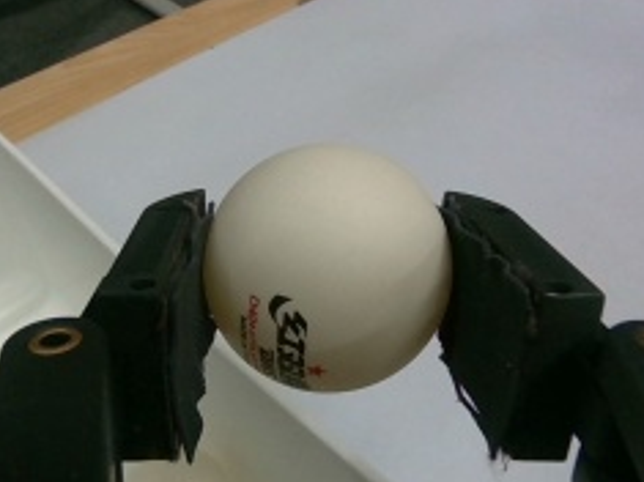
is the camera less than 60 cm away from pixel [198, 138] yes
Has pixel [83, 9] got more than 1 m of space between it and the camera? yes
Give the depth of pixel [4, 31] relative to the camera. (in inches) The depth is 65.3 in.
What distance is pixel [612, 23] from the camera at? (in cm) Estimated at 52.3 cm.
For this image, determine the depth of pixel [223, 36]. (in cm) 51.1 cm, roughly.
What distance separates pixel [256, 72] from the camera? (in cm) Depth: 43.6 cm.
